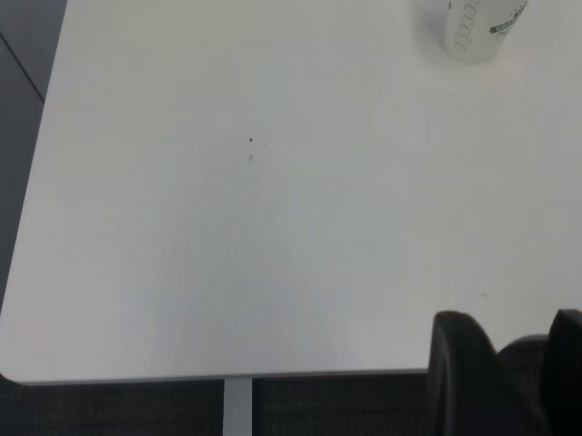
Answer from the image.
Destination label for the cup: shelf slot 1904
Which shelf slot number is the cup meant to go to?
Slot 1904
between the spot at pixel (379, 236) and the spot at pixel (356, 37) which is further from camera
Use a full sentence.
Of the spot at pixel (379, 236) and the spot at pixel (356, 37), the one sitting further away is the spot at pixel (356, 37).
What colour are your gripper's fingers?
Black
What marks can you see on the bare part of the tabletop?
There are a few tiny dark specks on it.
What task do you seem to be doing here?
It isn't clear, but I may be about to reach for the cup on the table.
What's the distance to the cup at (474, 27) from the camera position? Round it. Use a full sentence.
The distance between the camera and the cup at (474, 27) comes out to 57 centimetres.
